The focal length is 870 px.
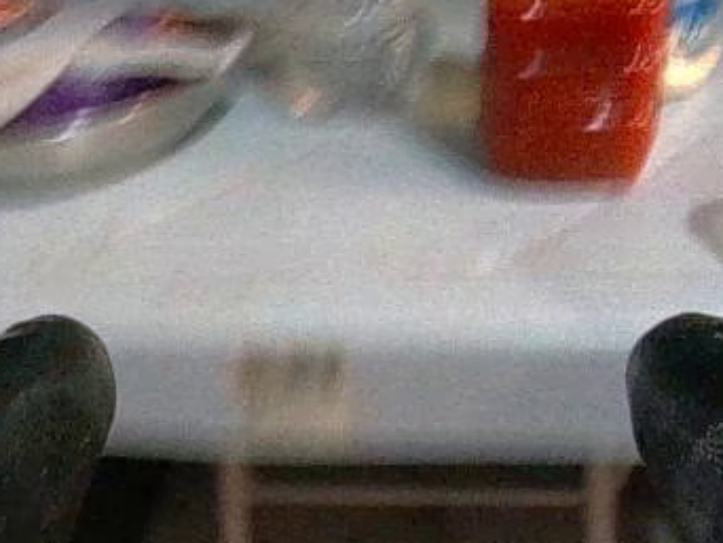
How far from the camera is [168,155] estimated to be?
29.7cm

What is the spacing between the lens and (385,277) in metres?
0.223

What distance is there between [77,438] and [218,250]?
160 mm

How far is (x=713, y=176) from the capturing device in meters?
0.249

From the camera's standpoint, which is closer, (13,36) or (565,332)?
(565,332)

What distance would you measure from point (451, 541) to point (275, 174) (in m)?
0.780

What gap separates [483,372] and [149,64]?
17.7 centimetres

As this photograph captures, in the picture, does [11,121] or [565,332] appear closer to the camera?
[565,332]

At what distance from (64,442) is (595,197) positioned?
0.193 m

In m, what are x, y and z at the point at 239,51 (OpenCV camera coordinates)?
(-0.048, -0.086, 0.342)

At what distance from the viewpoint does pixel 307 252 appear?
239mm

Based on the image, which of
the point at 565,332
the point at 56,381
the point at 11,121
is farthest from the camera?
the point at 11,121

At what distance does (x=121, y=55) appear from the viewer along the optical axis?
1.012 ft

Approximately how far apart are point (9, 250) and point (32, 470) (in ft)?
0.652

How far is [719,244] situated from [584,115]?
0.173 ft

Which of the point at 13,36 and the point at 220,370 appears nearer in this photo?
the point at 220,370

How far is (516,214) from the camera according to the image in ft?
0.799

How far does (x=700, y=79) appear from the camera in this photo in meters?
0.299

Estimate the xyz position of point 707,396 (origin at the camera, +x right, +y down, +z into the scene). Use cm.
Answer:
(3.4, 1.2, 8.6)

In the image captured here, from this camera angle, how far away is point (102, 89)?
0.299 meters

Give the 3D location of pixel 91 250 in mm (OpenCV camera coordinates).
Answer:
(-80, -6, 252)

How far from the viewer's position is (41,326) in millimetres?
90

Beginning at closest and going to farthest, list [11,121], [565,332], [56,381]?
[56,381] → [565,332] → [11,121]
